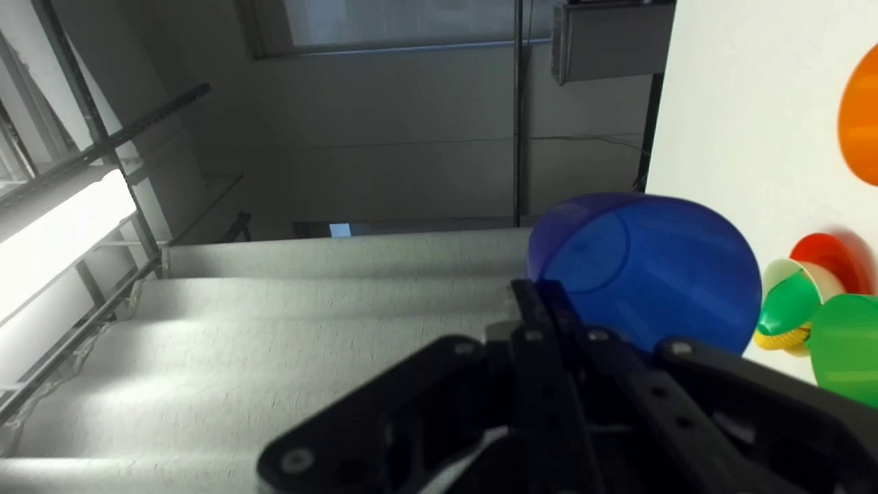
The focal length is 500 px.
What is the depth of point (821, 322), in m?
0.325
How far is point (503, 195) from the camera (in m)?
3.259
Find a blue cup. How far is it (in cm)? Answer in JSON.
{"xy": [650, 261], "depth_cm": 18.7}
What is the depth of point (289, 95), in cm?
301.4
